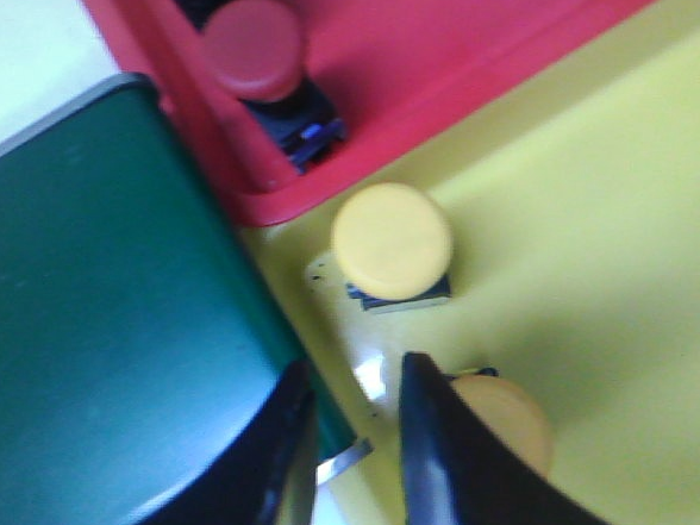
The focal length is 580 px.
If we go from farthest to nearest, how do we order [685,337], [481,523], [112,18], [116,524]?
[112,18], [685,337], [116,524], [481,523]

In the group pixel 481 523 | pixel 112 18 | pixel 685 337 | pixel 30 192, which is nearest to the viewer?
pixel 481 523

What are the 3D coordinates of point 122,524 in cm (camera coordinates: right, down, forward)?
(-7.1, 8.1, 18.7)

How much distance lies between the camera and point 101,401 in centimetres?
19.5

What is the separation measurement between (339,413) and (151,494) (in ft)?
0.208

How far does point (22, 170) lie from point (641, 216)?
247mm

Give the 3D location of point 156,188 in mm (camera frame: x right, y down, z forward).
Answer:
(-68, -26, 207)

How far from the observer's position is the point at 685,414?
0.238 m

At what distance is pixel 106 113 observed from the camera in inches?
8.42

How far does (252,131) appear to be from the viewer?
280 millimetres

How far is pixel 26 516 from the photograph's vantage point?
0.192 m

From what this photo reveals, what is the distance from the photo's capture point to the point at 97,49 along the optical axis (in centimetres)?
30.3

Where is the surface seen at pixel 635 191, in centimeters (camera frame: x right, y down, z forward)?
(12.4, -3.1, 25.6)

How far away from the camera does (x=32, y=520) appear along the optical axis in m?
0.191

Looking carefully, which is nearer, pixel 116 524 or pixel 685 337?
pixel 116 524

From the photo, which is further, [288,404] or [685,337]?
[685,337]

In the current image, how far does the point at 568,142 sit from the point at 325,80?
117 millimetres

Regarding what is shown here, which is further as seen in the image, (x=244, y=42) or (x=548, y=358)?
(x=548, y=358)

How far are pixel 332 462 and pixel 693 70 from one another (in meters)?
0.231

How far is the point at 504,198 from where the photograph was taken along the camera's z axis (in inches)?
10.35

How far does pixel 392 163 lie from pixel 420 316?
0.068 metres

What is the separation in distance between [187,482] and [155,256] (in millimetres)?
74

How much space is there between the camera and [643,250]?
0.251 metres
